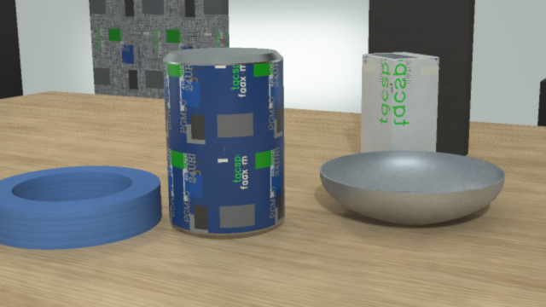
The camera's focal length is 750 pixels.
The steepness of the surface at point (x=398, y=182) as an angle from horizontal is 31 degrees.
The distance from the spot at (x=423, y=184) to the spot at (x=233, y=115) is 6.8 in.
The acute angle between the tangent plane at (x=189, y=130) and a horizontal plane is 90 degrees.
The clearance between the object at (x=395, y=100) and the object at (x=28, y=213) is 6.9 in.
